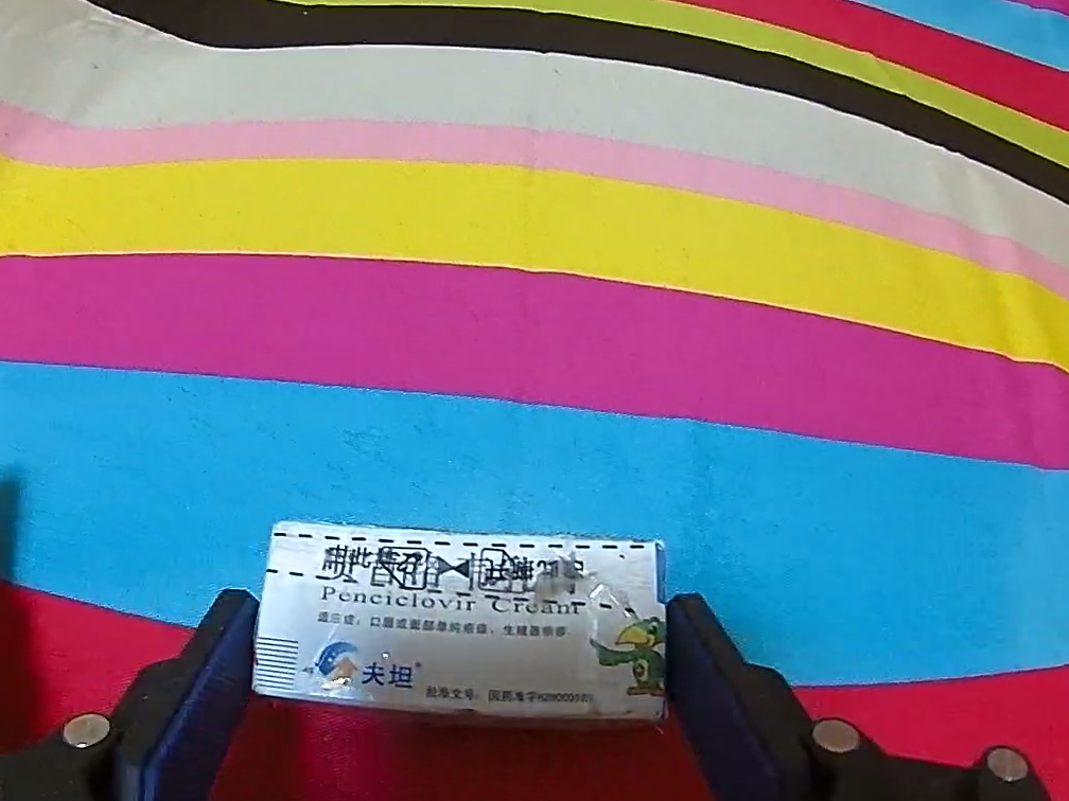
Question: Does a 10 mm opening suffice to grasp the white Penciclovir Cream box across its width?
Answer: No.

